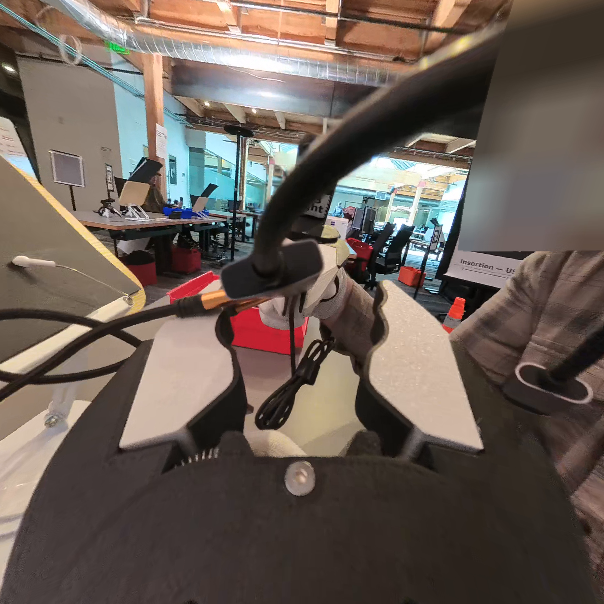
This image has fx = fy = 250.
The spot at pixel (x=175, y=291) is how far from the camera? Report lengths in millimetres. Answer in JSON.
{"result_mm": 547}
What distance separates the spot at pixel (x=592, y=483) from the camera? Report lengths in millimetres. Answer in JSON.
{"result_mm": 244}
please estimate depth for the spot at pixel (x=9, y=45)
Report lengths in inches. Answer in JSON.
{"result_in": 185.5}
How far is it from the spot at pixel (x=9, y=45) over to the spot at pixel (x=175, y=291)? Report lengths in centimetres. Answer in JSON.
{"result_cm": 816.0}
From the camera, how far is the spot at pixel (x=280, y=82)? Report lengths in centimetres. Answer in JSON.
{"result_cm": 367.5}
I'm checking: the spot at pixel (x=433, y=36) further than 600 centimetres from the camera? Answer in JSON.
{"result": false}
